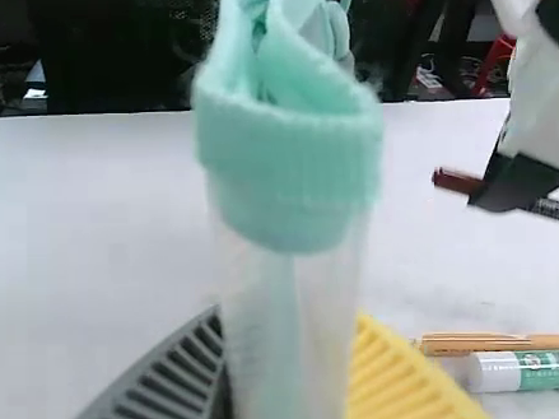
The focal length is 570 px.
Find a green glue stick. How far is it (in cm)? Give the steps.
Location: (531, 369)
Opposite edges: (544, 351), (546, 389)
Size in the image = √((546 − 544)² + (389 − 351)²) = 38 px
Physical size ≈ 1.9 cm
Distance from the camera = focal length × physical size ÷ size in the image = 570 × 1.9 ÷ 38 = 28.5 cm
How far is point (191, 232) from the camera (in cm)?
36.6
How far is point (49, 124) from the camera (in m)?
0.453
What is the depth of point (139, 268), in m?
0.339
